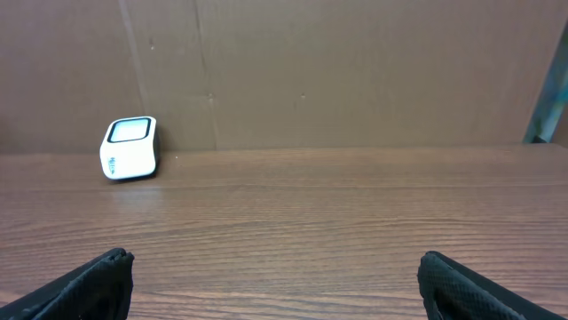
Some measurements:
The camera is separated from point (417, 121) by 60.9 cm.
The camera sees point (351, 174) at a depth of 52.2 cm.
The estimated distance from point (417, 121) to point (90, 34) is 68.3 cm.
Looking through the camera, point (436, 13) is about 51.8 cm away.
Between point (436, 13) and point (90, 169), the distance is 73.2 cm.
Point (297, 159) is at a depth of 59.0 cm.
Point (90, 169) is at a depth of 58.5 cm.
